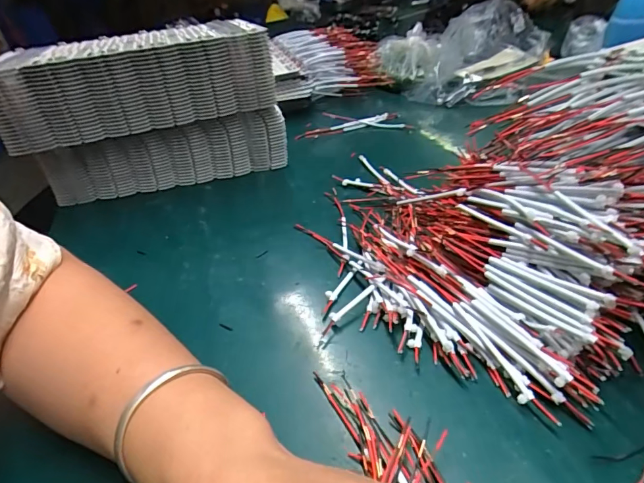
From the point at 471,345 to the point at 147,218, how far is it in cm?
38.8

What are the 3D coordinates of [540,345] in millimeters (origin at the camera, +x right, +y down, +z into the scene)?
(135, 64, 253)

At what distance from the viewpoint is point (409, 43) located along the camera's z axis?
806 mm

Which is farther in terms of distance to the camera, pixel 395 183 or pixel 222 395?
pixel 395 183

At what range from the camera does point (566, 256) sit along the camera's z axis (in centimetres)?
26.5

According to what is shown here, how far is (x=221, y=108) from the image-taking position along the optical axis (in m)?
0.496

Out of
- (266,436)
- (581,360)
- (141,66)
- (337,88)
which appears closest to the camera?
(266,436)

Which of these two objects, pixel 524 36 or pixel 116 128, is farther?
pixel 524 36

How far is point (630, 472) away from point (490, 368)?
8.2 centimetres

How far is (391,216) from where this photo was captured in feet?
1.386

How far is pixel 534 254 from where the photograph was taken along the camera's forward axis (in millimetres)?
279

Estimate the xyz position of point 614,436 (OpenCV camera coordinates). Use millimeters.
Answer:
(159, 106, 222)

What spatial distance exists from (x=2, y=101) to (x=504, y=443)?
0.522 meters

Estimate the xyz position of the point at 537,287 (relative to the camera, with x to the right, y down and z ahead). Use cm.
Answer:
(14.2, 3.0, 26.9)

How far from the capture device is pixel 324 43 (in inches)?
30.97

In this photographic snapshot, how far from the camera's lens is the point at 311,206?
1.527 feet

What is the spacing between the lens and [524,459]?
220 millimetres

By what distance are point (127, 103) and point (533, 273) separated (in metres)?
0.435

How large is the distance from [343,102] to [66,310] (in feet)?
2.135

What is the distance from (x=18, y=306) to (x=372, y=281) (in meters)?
0.237

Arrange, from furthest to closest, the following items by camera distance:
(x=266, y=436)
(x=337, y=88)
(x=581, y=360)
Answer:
1. (x=337, y=88)
2. (x=581, y=360)
3. (x=266, y=436)

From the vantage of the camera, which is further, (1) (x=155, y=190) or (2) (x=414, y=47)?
(2) (x=414, y=47)

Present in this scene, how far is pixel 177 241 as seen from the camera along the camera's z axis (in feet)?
1.427
